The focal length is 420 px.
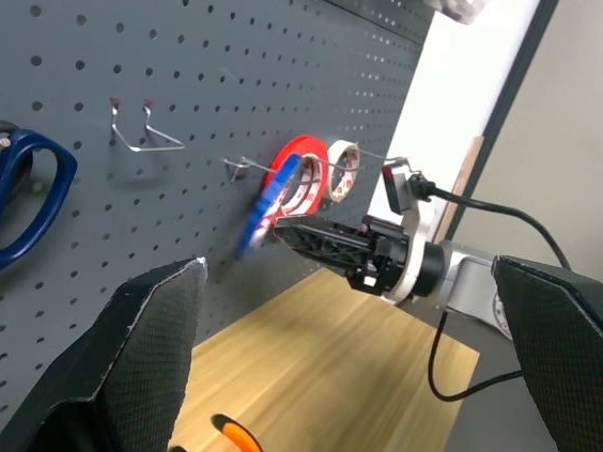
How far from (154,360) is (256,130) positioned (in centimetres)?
34.4

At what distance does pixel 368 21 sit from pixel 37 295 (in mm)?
434

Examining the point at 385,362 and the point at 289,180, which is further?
the point at 385,362

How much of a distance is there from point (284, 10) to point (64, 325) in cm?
31.0

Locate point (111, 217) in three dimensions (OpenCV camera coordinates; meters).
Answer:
(-0.135, -0.006, 0.303)

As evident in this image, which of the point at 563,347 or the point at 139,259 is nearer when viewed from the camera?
the point at 563,347

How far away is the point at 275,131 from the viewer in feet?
1.40

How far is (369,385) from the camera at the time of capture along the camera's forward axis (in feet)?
1.66

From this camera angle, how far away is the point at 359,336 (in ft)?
1.93

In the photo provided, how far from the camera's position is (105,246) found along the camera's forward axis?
308 millimetres

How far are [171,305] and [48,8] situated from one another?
0.21 metres

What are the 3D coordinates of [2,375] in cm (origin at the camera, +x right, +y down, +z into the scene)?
(-20.1, 10.1, 28.4)

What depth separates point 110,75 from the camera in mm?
259

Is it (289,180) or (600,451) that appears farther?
(289,180)

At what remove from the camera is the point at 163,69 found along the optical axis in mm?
288

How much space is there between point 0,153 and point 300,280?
503 millimetres

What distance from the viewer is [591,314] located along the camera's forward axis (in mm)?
69

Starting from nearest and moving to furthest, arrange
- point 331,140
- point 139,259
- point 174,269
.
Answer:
point 174,269 → point 139,259 → point 331,140

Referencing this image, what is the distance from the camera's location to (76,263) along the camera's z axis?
29.5cm

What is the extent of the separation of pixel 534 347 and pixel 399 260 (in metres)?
0.30

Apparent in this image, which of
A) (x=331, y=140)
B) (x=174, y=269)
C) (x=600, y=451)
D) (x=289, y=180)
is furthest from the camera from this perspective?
(x=331, y=140)

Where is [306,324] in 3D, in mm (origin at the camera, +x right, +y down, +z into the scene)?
(6, 135, 574)

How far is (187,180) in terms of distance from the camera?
0.35 metres
